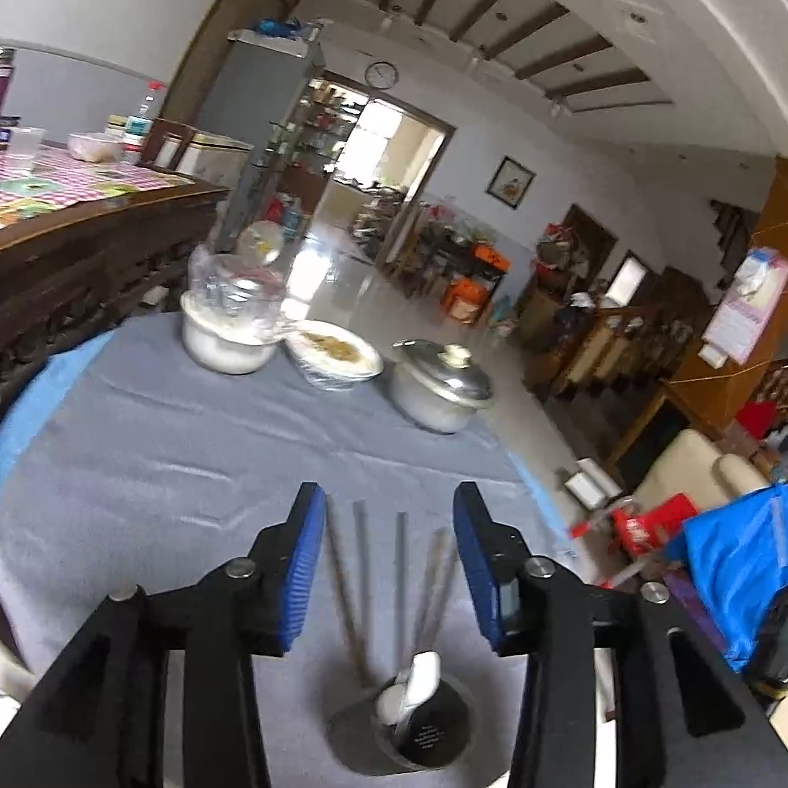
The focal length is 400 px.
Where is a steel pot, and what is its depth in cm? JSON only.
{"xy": [438, 389], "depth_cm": 67.4}
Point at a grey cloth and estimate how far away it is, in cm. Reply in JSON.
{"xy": [161, 462], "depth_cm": 39.3}
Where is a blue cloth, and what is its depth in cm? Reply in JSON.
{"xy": [54, 392], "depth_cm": 36.4}
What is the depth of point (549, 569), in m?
0.081
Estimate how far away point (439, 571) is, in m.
0.453
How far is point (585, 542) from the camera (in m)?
1.747
